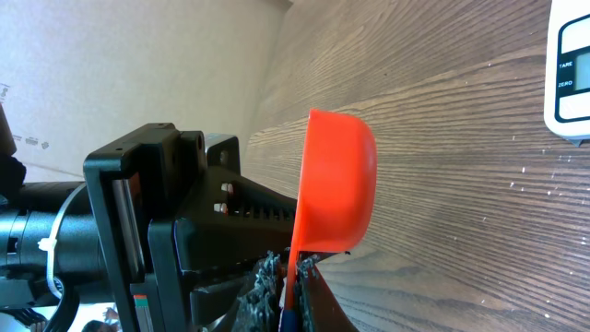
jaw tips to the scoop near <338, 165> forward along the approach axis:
3 centimetres
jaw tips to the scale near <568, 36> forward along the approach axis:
10 centimetres
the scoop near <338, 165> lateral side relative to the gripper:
Right
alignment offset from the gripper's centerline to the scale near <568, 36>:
Right: 15 centimetres; up: 7 centimetres
